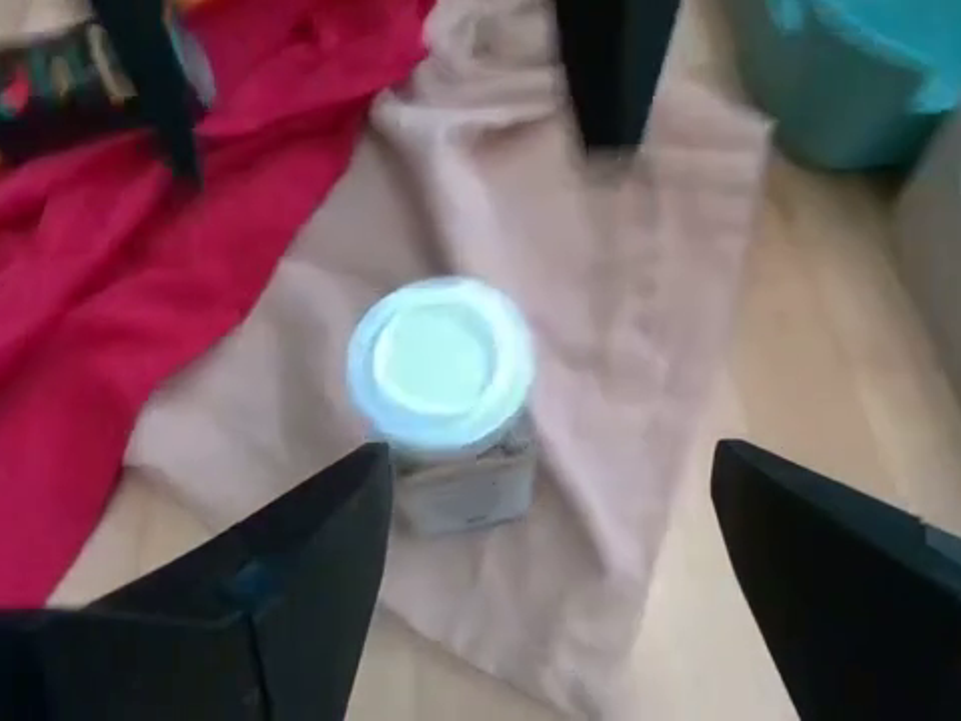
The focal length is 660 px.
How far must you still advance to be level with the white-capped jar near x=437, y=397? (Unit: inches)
1.6 in.
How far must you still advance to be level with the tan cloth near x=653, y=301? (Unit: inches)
6.6 in.
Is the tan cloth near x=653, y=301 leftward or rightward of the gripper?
Right.
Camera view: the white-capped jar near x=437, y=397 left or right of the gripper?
Left.
